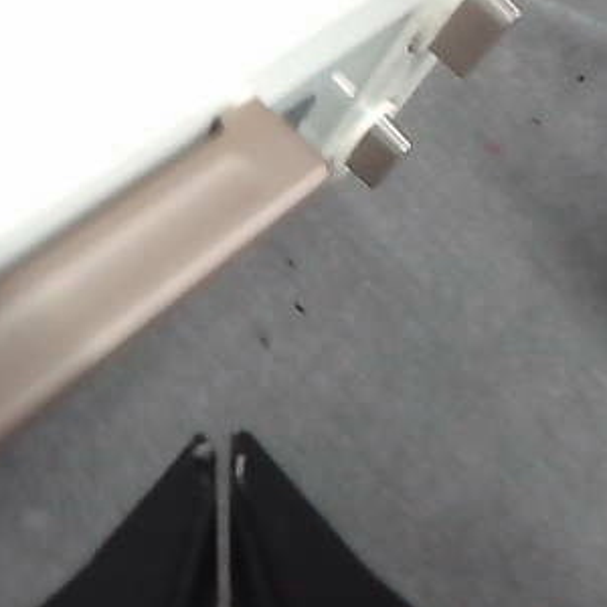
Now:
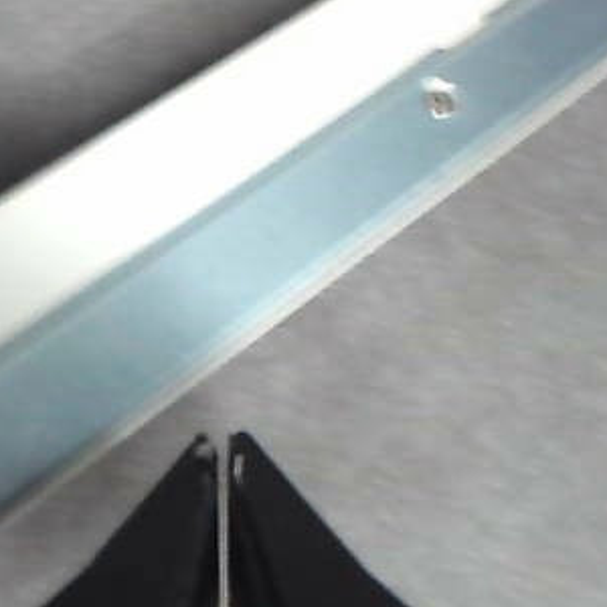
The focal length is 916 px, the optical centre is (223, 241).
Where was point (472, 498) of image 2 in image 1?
out of view
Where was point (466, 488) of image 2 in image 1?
out of view
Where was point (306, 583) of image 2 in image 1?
on the gripper
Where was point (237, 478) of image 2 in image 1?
on the gripper
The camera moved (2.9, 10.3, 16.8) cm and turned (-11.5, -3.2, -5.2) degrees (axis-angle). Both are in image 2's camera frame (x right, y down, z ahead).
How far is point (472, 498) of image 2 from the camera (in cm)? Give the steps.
Same point in image 1: out of view, so can't triangulate
Estimated depth ≈ 19.3 cm
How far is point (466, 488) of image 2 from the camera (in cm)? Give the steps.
Same point in image 1: out of view, so can't triangulate
Estimated depth ≈ 19.4 cm
